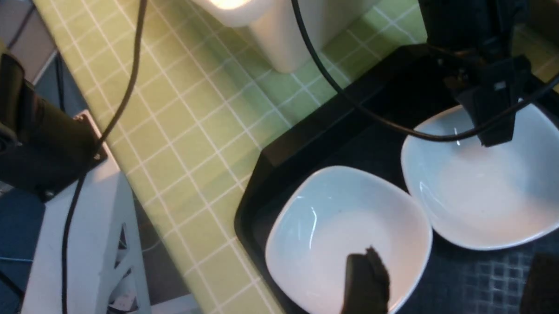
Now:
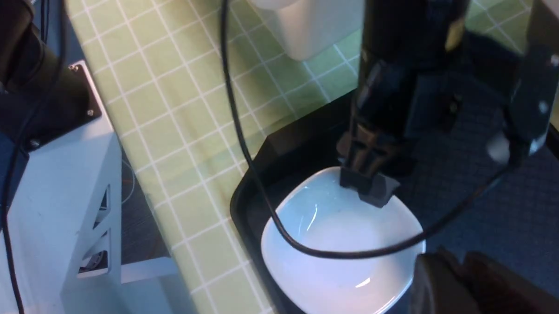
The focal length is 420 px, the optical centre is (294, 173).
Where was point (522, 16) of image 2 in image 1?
out of view
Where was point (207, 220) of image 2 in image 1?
[215, 242]
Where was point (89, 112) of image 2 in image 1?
[96, 156]
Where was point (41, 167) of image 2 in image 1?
[58, 215]
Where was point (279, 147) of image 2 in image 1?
[274, 159]
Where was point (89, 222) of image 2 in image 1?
[109, 261]
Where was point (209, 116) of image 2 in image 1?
[207, 141]
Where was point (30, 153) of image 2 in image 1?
[46, 203]
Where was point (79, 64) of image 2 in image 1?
[83, 113]
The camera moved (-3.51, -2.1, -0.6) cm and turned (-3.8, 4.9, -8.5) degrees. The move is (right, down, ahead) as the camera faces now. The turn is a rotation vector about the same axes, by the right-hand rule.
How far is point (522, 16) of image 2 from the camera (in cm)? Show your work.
Same point in image 1: out of view, so can't triangulate
Depth ~ 45.6 cm
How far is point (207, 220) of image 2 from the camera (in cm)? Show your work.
Same point in image 1: (215, 242)
Lens distortion: small
Without the rotation = (215, 242) rotated by (3.8, -4.9, 8.5) degrees = (171, 200)
Disparity in x = 171 - 207 = -36 px
Pixels from centre = 171 - 294 = -123 px
Depth = (focal length * move right - pixels from centre * move ahead) / disparity = (420 * (-3.51) - (-123) * (-0.6)) / (-36) = (-1474.2 - 73.8) / (-36) = -1548 / (-36) = 43.0 cm
